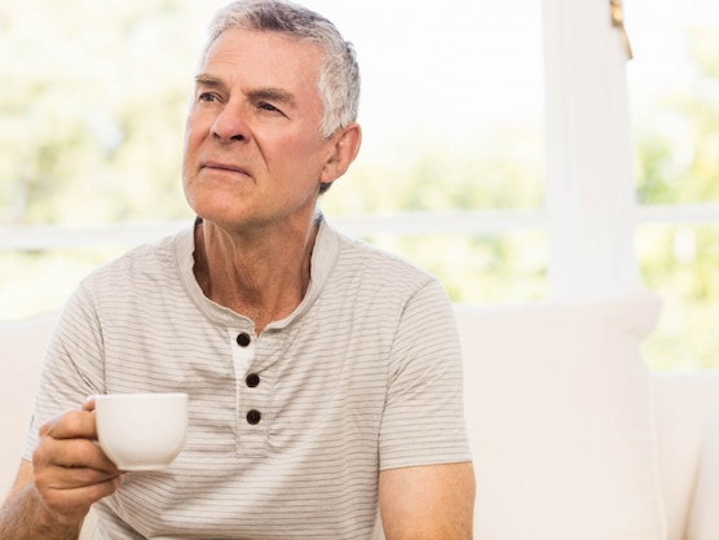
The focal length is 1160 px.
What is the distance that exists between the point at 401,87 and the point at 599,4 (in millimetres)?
539

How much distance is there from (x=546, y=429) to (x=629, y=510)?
0.21 meters

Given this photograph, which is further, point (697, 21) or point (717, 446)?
point (697, 21)

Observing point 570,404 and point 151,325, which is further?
point 570,404

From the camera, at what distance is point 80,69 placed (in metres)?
3.01

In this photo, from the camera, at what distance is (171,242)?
2010 millimetres

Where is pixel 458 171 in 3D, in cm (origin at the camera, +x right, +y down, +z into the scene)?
(26, -26, 302)

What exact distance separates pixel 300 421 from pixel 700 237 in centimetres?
154

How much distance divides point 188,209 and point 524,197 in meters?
0.88

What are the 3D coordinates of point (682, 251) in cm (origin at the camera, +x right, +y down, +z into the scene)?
(83, -5, 300)

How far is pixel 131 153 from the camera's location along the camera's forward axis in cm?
302

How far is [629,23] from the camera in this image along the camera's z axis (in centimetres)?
297

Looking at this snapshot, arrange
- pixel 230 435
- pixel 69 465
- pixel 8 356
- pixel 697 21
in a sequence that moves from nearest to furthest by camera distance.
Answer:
pixel 69 465
pixel 230 435
pixel 8 356
pixel 697 21

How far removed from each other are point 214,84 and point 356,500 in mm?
711

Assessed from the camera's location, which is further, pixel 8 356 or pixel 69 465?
pixel 8 356

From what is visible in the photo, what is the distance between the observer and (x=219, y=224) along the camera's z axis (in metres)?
1.82

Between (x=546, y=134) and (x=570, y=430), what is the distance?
1.01m

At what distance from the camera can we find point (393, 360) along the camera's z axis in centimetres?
190

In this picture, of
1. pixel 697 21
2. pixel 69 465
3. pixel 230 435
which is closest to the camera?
pixel 69 465

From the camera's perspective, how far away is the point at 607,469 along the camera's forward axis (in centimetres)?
222

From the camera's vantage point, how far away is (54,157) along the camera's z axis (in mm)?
3023

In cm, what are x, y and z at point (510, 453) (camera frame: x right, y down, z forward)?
(29, 35, 220)

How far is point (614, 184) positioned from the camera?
2.93m
